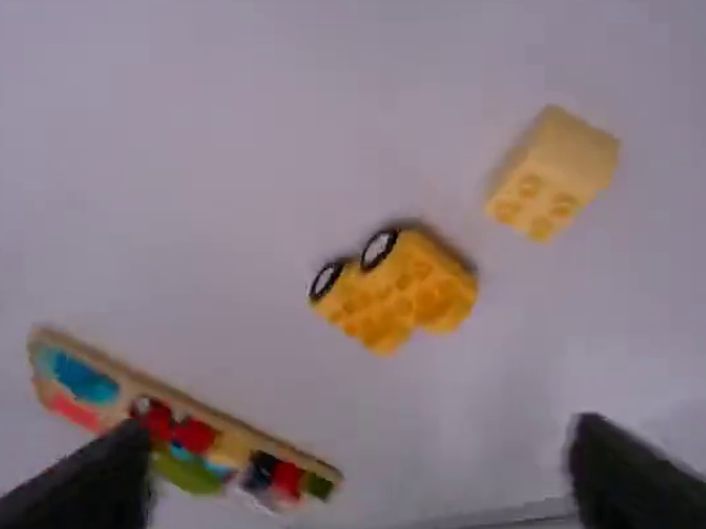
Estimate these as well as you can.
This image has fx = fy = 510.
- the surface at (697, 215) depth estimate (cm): 20.6
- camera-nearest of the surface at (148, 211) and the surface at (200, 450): surface at (148, 211)
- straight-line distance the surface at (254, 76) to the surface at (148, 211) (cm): 13.5
